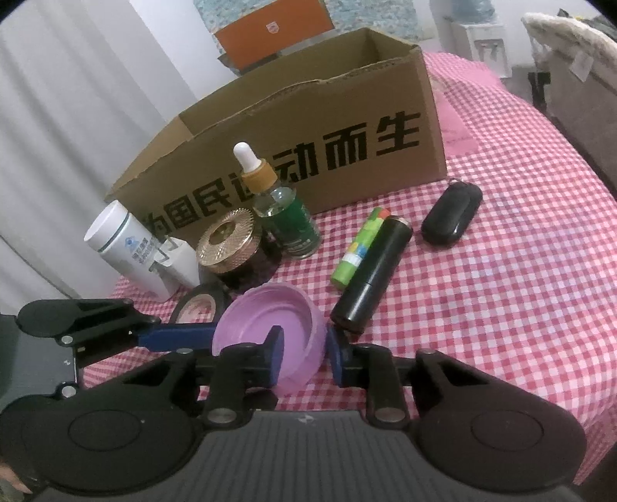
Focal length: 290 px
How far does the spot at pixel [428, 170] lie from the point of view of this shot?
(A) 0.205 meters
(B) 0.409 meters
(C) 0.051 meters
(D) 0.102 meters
A
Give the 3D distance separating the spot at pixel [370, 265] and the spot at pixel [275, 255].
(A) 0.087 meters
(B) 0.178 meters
A
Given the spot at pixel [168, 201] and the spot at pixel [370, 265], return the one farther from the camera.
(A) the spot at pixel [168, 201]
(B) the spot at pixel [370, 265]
A
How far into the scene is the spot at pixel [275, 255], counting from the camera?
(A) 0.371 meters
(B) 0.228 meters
B
